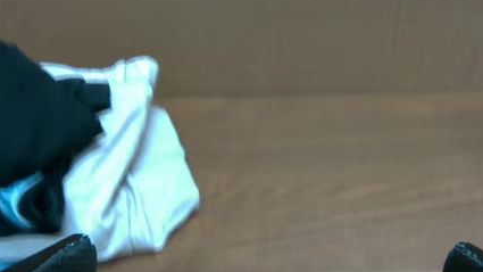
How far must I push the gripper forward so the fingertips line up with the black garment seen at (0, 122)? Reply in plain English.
To be level with the black garment seen at (0, 122), the gripper must still advance 8 in.
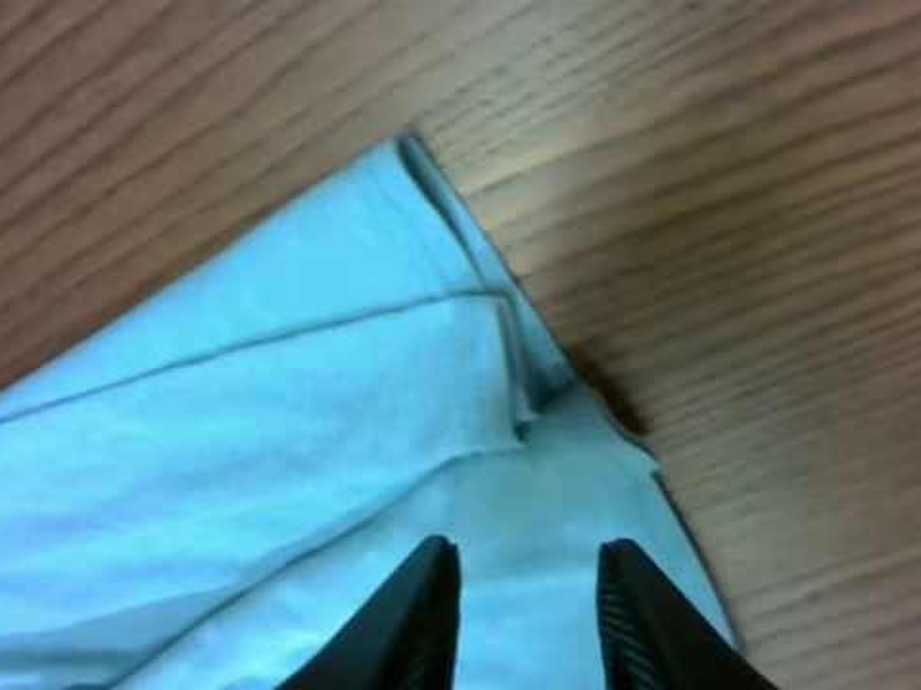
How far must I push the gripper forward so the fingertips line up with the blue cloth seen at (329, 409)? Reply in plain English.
To be level with the blue cloth seen at (329, 409), the gripper must still advance 4 in.
